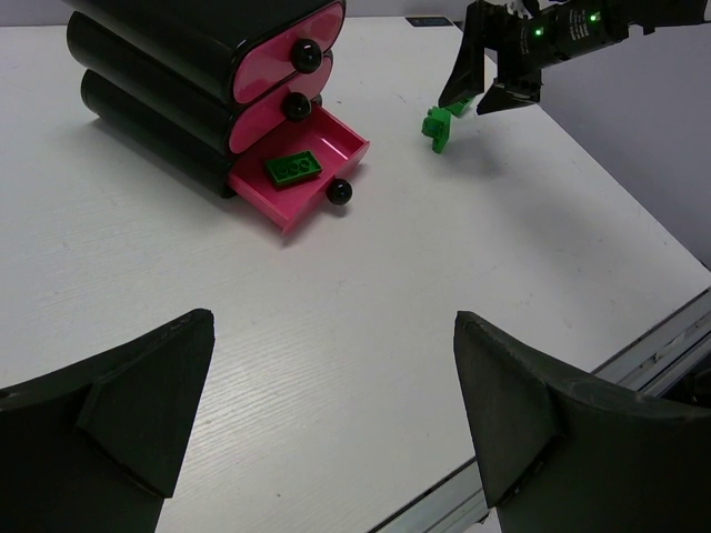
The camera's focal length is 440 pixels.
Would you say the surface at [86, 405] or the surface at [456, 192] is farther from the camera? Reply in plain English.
Of the surface at [86, 405] and the surface at [456, 192], the one sitting further away is the surface at [456, 192].
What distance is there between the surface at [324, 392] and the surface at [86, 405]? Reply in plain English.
Taking depth into account, the surface at [324, 392] and the surface at [86, 405] are 32.8 cm apart.
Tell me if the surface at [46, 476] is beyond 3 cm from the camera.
Yes.
